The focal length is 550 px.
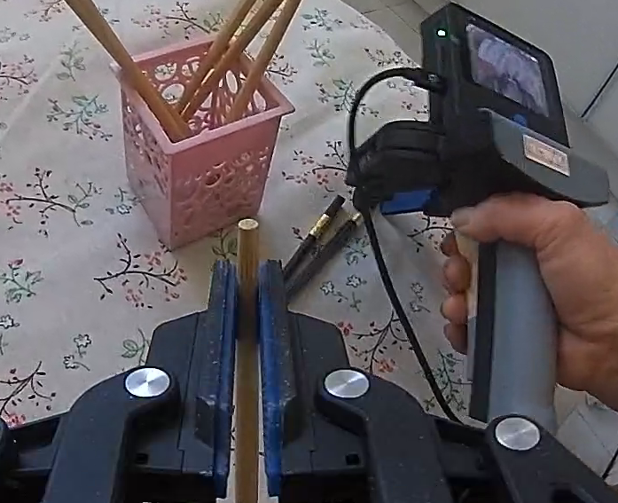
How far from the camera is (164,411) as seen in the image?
76mm

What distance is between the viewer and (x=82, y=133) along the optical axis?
1.209 ft

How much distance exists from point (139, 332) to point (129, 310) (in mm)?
15

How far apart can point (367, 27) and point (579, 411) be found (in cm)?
55.4

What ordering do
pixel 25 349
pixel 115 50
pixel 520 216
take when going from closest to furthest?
pixel 520 216 → pixel 115 50 → pixel 25 349

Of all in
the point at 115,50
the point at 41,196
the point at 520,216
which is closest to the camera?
the point at 520,216

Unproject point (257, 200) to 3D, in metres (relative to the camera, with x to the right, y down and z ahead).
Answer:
(-0.034, -0.033, 0.357)

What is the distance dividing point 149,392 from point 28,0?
48.3cm

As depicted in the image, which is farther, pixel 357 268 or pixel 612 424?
pixel 612 424

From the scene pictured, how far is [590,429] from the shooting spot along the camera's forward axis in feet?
2.092

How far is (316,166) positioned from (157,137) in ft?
0.538

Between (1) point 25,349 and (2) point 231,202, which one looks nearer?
(1) point 25,349

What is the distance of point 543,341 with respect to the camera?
209 millimetres

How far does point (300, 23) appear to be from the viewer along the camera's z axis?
49.6 cm

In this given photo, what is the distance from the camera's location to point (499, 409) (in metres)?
0.201

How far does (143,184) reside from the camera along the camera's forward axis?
0.327 meters

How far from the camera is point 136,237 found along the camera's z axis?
1.112 feet

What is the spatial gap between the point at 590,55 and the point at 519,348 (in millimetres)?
737

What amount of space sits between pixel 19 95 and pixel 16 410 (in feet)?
0.786

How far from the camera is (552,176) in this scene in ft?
0.713

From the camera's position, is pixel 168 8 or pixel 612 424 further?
pixel 612 424

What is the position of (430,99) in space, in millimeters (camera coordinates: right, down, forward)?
(62, -74, 264)

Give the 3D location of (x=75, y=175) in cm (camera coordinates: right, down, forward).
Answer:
(-16.0, -4.9, 35.1)
